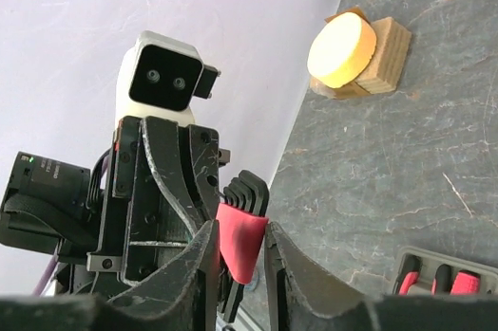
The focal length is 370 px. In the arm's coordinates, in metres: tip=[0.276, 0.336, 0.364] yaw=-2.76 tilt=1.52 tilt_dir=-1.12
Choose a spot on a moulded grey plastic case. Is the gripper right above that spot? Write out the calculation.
Moulded grey plastic case: pixel (493, 280)
Where the gripper would land: (241, 230)
Gap right in the picture ≈ -0.031 m, ignoring height (the point only appears right of the landing spot because of the viewpoint)
Gap up in the picture ≈ 0.057 m, ignoring height (the point only appears below the landing spot because of the viewpoint)
Picture right, in the arm's axes = (cos(yaw), sin(yaw)) = (cos(-2.76), sin(-2.76)) = (-0.928, -0.372)
Picture up, in the arm's axes = (-sin(yaw), cos(yaw)) = (0.372, -0.928)
Move = gap right × picture right + gap up × picture up = -0.031 × (-0.928, -0.372) + 0.057 × (0.372, -0.928) = (0.050, -0.041) m
New position = tip + move = (0.276, 0.336) + (0.050, -0.041) = (0.326, 0.295) m
Length of the move = √(0.050² + (-0.041)²) = 0.065 m
Lined up (within 0.02 m)? 0.065 ≥ 0.02, so no
